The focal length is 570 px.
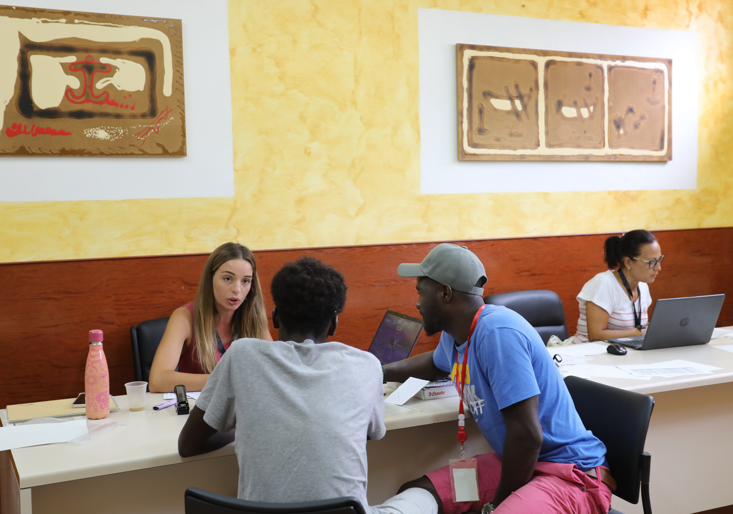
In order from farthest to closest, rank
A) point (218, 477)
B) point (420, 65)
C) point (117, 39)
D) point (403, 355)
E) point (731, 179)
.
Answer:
point (731, 179) → point (420, 65) → point (117, 39) → point (403, 355) → point (218, 477)

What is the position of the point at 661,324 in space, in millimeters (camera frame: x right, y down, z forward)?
(1303, 299, 2535)

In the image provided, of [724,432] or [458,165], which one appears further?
[458,165]

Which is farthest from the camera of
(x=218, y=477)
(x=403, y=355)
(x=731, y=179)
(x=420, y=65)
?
(x=731, y=179)

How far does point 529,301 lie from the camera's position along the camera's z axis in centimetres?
323

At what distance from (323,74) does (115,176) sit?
4.11ft

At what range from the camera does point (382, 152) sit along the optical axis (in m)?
3.40

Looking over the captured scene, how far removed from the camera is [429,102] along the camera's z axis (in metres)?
3.50

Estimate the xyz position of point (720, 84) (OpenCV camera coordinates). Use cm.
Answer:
(258, -126, 418)

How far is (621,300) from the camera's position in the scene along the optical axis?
308cm

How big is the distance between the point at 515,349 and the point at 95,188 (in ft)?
7.47

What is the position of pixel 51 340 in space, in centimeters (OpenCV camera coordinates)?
(-155, 41, 283)

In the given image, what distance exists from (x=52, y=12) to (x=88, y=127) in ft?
1.84

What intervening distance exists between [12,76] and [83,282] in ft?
3.38

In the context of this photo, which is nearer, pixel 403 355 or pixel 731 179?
pixel 403 355

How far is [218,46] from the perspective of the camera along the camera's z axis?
3.06 meters

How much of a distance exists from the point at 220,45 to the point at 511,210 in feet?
6.62

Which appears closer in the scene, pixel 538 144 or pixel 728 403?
pixel 728 403

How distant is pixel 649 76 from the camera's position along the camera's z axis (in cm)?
400

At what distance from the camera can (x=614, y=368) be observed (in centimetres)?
231

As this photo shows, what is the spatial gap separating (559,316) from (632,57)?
1963mm

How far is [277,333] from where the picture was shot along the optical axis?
2.63 metres

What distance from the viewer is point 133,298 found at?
295cm
